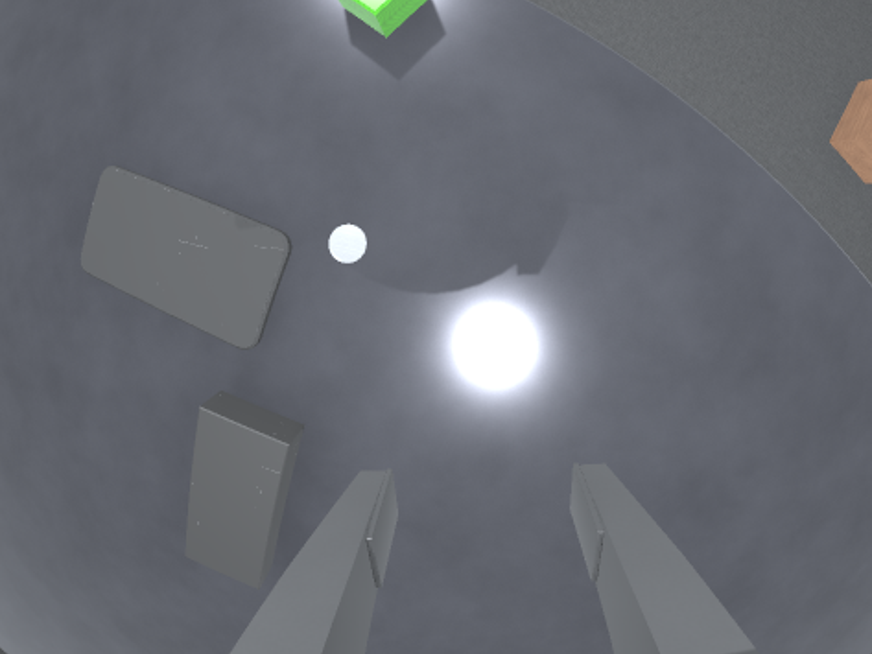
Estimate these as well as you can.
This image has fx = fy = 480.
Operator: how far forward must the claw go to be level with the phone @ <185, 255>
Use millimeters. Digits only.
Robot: 138
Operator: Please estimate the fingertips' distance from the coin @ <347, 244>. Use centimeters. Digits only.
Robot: 16.9
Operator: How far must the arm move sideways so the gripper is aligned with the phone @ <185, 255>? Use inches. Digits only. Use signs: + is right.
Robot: -6.5
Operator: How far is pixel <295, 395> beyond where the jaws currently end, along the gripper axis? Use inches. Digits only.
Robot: 5.7
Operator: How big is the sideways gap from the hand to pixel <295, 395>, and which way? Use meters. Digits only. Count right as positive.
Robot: -0.108
